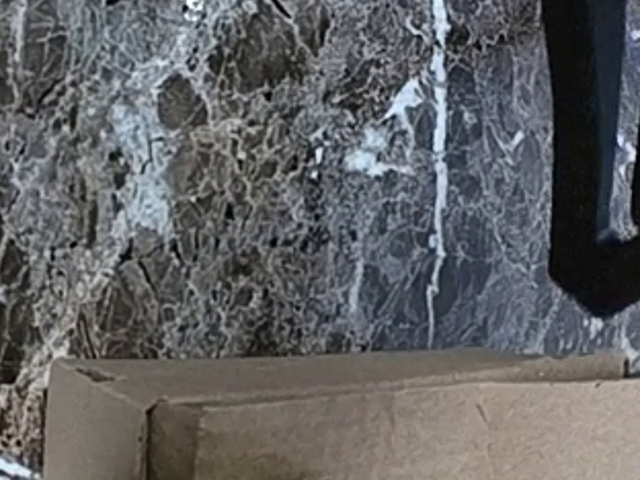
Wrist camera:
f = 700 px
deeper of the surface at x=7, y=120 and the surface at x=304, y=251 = The surface at x=304, y=251.
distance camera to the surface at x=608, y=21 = 9.9 centimeters.
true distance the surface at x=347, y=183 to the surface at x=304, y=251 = 2.7 centimeters.
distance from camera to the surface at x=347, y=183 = 23.2 centimeters.
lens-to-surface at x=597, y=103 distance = 10.6 centimeters.
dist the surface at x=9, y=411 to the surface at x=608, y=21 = 17.3 centimeters.
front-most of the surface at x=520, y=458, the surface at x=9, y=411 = The surface at x=520, y=458.
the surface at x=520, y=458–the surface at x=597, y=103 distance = 6.0 centimeters.
